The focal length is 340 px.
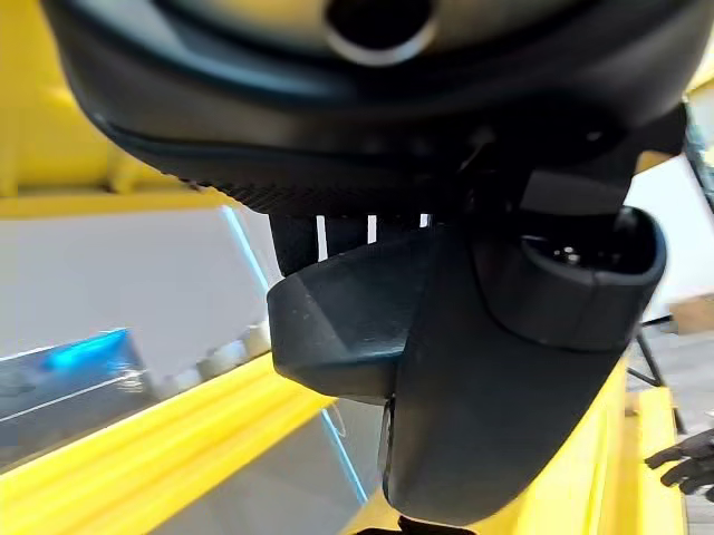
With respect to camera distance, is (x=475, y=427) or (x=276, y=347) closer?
(x=475, y=427)

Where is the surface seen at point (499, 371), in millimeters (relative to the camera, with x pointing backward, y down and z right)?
(-61, 16, 23)

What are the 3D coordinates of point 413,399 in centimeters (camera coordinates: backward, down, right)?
(-7.2, 2.5, 0.8)

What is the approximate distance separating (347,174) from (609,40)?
0.136ft

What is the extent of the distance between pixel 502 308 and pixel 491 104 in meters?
0.03

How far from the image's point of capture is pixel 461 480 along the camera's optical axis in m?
0.08

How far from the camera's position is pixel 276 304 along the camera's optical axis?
94 mm

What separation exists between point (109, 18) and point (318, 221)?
0.07 m

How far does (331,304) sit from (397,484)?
49 mm

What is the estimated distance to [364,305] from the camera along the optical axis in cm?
7.9

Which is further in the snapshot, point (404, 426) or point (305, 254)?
point (305, 254)

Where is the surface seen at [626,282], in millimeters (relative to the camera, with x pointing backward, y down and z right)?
(-51, 0, 38)

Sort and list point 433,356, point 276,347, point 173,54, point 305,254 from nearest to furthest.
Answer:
point 173,54, point 433,356, point 276,347, point 305,254

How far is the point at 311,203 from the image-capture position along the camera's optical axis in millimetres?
82

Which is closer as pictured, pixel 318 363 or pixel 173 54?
pixel 173 54

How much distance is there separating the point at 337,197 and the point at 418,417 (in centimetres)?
5.1

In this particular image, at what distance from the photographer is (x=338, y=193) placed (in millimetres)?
71

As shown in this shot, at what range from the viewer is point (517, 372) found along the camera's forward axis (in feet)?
0.20

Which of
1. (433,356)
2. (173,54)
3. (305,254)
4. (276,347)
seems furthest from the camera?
(305,254)

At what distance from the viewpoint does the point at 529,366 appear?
0.06m

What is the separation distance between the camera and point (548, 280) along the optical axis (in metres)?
0.05

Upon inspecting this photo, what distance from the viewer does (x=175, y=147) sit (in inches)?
2.31

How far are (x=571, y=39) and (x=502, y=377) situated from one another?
52mm
